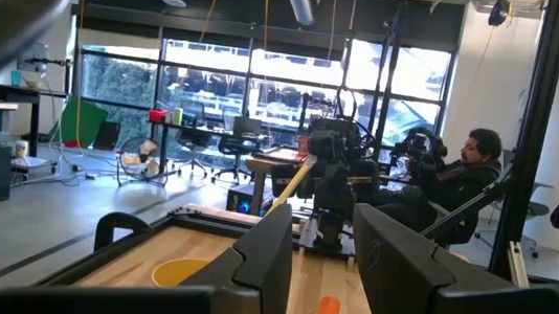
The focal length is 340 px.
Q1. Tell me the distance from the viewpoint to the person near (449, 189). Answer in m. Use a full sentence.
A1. The distance between the lens and the person near (449, 189) is 2.069 m.

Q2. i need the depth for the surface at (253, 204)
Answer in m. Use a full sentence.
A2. In this image, the depth of the surface at (253, 204) is roughly 2.290 m.

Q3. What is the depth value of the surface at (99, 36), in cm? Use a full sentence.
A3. The estimated depth of the surface at (99, 36) from the camera is 478.0 cm.

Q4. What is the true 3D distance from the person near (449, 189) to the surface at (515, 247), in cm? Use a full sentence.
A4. distance from the person near (449, 189) to the surface at (515, 247) is roughly 153.6 cm

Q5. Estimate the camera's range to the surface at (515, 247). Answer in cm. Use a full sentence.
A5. Looking through the camera, the surface at (515, 247) is about 65.3 cm away.

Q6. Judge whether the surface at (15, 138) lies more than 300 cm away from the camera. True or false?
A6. True.

